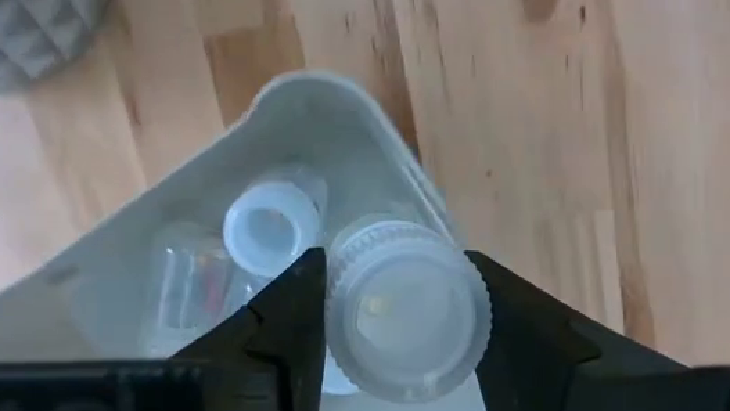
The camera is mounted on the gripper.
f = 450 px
Locate a whitish pill bottle with one point. Not visible? Then just say "can't see it". -> (402, 307)
How far away does the basket @ (328, 110) sit from the point where this was shot? Not visible? Then just say "can't see it". -> 214 mm.
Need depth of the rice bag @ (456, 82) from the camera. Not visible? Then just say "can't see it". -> can't see it
